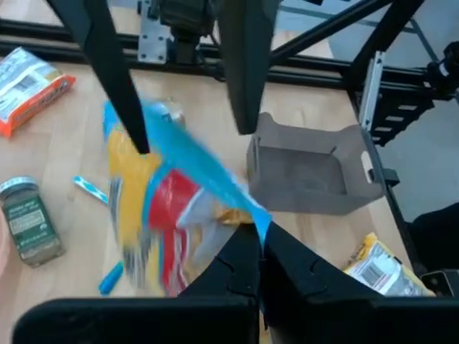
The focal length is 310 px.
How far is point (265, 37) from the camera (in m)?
0.11
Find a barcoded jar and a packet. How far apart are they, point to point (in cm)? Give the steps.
Barcoded jar: at (38, 245), depth ~ 35.3 cm
Packet: at (5, 94), depth ~ 45.5 cm
Gap in the image plane ~ 23.0 cm
Depth gap = 45.5 - 35.3 = 10.2 cm
Total distance = sqrt(gap in the image plane**2 + depth gap**2) = sqrt(23.0**2 + 10.2**2) = 25.2 cm
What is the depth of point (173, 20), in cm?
51.8
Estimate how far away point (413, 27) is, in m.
2.67
